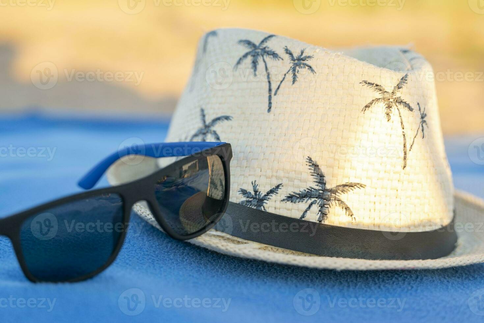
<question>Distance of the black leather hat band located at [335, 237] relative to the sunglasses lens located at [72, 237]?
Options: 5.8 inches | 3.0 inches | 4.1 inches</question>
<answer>5.8 inches</answer>
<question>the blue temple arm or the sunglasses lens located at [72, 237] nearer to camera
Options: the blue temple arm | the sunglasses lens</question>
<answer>the sunglasses lens</answer>
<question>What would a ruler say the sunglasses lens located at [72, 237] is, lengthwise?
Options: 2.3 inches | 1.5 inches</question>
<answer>2.3 inches</answer>
